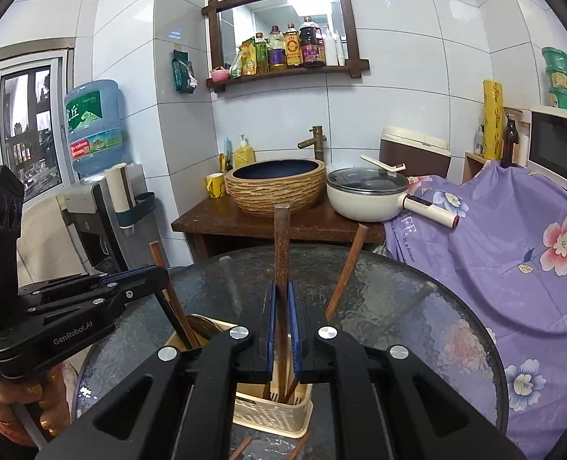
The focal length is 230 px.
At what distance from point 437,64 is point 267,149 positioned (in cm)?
96.3

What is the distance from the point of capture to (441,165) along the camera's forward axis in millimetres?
711

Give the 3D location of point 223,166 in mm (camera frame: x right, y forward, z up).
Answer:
(-301, 1116, 317)

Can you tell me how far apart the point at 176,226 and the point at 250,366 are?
2.978 feet

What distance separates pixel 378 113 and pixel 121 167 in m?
1.07

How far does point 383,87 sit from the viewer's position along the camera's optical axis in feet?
2.71

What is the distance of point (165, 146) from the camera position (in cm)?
80.2

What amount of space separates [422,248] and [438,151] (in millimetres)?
396

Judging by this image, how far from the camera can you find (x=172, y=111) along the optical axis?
0.80 m

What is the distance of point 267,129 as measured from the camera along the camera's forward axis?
1.06m

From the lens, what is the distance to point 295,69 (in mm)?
809

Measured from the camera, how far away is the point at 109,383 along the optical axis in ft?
0.84

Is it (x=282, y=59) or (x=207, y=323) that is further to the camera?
(x=282, y=59)

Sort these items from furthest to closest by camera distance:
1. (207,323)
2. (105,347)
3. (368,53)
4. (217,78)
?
1. (217,78)
2. (368,53)
3. (105,347)
4. (207,323)

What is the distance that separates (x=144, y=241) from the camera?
35.61 inches

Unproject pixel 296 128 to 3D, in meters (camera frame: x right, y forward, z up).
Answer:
(0.064, 1.022, 0.476)

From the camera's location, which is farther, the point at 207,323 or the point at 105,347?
the point at 105,347

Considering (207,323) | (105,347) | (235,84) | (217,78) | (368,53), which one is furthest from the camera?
(235,84)

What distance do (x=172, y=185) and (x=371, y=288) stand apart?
82.0 cm

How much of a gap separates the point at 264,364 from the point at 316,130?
3.210 feet

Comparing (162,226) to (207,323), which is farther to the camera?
(162,226)

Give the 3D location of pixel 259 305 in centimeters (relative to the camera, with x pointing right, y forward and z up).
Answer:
(-1.1, 9.7, -3.3)

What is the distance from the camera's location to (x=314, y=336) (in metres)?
0.08
